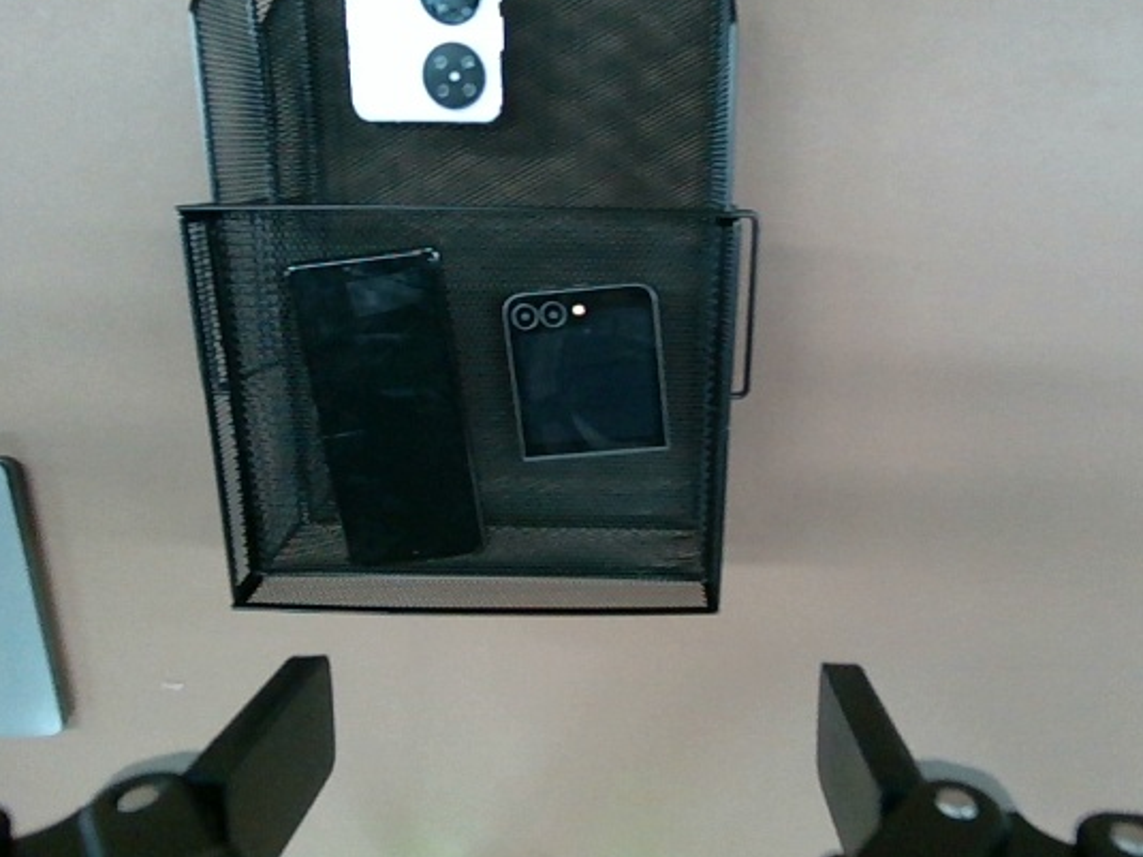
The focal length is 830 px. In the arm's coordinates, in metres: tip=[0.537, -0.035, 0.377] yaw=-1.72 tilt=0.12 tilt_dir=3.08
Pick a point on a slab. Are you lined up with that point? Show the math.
Slab: at (387, 404)
Spot straight below the gripper: (604, 392)
Gap right in the picture ≈ -0.104 m
Gap up in the picture ≈ -0.006 m
Picture right, in the arm's axes = (cos(yaw), sin(yaw)) = (cos(-1.72), sin(-1.72)) = (-0.149, -0.989)
Picture up, in the arm's axes = (-sin(yaw), cos(yaw)) = (0.989, -0.149)
Move = gap right × picture right + gap up × picture up = -0.104 × (-0.149, -0.989) + (-0.006) × (0.989, -0.149) = (0.010, 0.104) m
Goal = tip + move = (0.537, -0.035) + (0.010, 0.104) = (0.547, 0.069) m
Distance to move = √(0.010² + 0.104²) = 0.104 m
Lined up (within 0.02 m)? 0.104 ≥ 0.02, so no
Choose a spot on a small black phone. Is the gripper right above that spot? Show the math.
Small black phone: at (584, 372)
Spot straight below the gripper: (604, 392)
Gap right in the picture ≈ -0.010 m
Gap up in the picture ≈ 0.011 m
Picture right, in the arm's axes = (cos(yaw), sin(yaw)) = (cos(-1.72), sin(-1.72)) = (-0.149, -0.989)
Picture up, in the arm's axes = (-sin(yaw), cos(yaw)) = (0.989, -0.149)
Move = gap right × picture right + gap up × picture up = -0.010 × (-0.149, -0.989) + 0.011 × (0.989, -0.149) = (0.012, 0.008) m
Goal = tip + move = (0.537, -0.035) + (0.012, 0.008) = (0.549, -0.027) m
Distance to move = √(0.012² + 0.008²) = 0.014 m
Lined up (within 0.02 m)? 0.014 < 0.02, so yes
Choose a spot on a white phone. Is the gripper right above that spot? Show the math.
White phone: at (424, 30)
Spot straight below the gripper: (604, 392)
Gap right in the picture ≈ -0.087 m
Gap up in the picture ≈ 0.171 m
Picture right, in the arm's axes = (cos(yaw), sin(yaw)) = (cos(-1.72), sin(-1.72)) = (-0.149, -0.989)
Picture up, in the arm's axes = (-sin(yaw), cos(yaw)) = (0.989, -0.149)
Move = gap right × picture right + gap up × picture up = -0.087 × (-0.149, -0.989) + 0.171 × (0.989, -0.149) = (0.182, 0.061) m
Goal = tip + move = (0.537, -0.035) + (0.182, 0.061) = (0.719, 0.026) m
Distance to move = √(0.182² + 0.061²) = 0.192 m
Lined up (within 0.02 m)? 0.192 ≥ 0.02, so no
